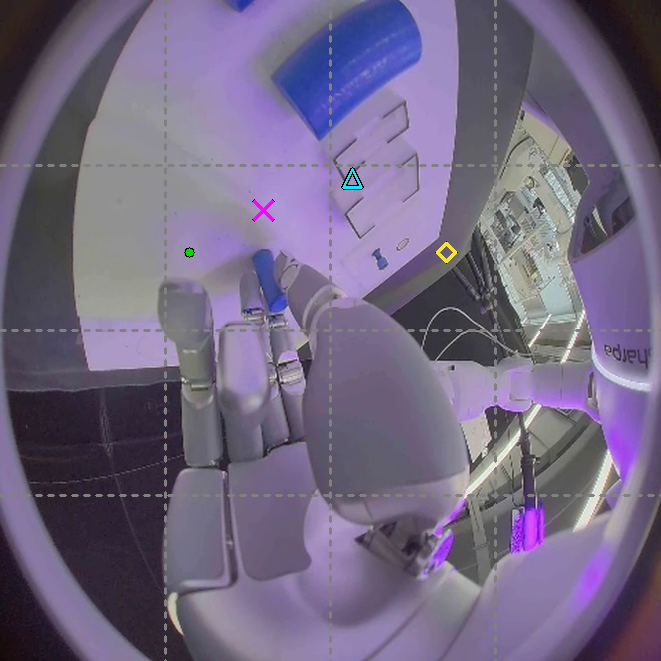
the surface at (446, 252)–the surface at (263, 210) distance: 469 mm
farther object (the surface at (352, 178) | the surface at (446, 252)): The surface at (446, 252)
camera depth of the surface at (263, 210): 108 mm
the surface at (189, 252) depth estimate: 97 mm
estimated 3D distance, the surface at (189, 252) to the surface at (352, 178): 115 mm
